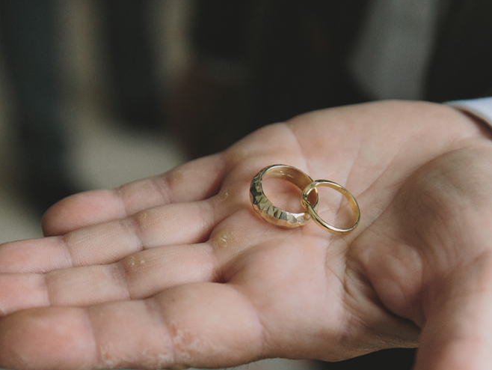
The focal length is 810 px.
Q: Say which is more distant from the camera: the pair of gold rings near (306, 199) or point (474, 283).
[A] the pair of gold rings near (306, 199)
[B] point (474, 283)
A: A
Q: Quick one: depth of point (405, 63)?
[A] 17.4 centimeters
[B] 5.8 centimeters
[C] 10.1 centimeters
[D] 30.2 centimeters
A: D
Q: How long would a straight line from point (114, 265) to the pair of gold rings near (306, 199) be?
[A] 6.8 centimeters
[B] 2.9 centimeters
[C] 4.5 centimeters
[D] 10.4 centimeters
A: A
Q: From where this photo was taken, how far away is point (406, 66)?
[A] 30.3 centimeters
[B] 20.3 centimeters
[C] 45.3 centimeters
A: A
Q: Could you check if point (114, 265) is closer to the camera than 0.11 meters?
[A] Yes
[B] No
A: B
